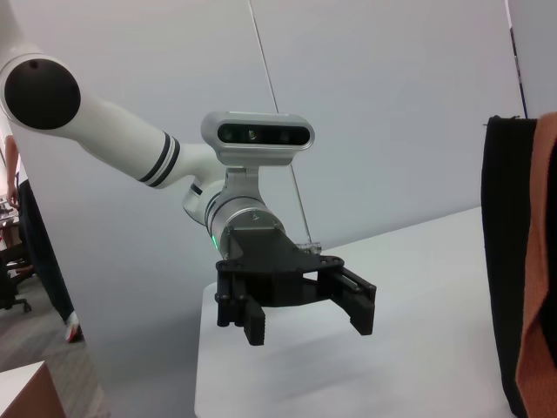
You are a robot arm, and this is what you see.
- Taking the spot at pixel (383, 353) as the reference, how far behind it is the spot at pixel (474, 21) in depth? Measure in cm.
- Approximately 37.1cm
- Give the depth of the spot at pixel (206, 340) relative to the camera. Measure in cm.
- Approximately 61.4cm
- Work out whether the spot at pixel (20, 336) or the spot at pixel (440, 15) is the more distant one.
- The spot at pixel (20, 336)
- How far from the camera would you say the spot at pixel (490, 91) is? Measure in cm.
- Approximately 87.2cm
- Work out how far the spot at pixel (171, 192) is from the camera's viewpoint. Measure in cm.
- Approximately 82.9cm
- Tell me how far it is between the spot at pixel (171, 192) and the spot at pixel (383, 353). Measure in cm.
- Approximately 46.8cm
